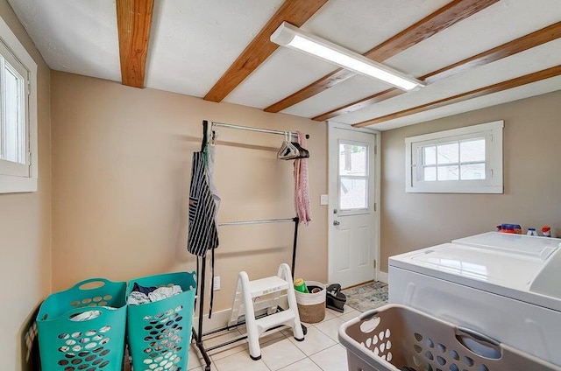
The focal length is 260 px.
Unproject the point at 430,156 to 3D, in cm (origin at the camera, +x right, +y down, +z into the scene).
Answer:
(184, -36, 313)

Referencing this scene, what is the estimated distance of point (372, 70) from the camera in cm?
172

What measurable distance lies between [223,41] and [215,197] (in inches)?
41.3

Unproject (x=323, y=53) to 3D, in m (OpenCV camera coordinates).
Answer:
(0.26, -0.78, 1.50)

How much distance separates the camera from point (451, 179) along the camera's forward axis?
291 centimetres

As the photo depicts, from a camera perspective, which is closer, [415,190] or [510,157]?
[510,157]

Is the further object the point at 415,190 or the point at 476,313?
the point at 415,190

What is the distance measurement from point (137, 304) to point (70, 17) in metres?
1.61

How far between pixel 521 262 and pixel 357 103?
1719mm

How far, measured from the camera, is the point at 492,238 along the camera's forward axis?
2.04 m

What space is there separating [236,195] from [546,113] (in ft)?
9.51

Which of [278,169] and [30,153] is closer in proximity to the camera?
[30,153]

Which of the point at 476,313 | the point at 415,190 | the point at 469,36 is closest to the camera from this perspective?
the point at 476,313

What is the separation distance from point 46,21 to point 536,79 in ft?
10.4

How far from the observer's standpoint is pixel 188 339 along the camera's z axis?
1711 millimetres

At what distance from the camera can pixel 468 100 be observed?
2396 mm

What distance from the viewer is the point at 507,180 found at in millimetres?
2486

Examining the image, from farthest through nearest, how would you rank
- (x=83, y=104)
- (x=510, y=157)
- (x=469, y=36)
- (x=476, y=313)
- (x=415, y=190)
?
1. (x=415, y=190)
2. (x=510, y=157)
3. (x=83, y=104)
4. (x=469, y=36)
5. (x=476, y=313)

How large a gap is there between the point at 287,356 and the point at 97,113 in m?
2.40

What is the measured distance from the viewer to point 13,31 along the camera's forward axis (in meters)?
1.22

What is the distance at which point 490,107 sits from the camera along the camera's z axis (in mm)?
2605

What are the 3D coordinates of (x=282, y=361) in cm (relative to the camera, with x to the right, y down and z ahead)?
(2, 136, 196)

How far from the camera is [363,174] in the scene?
3.55 m
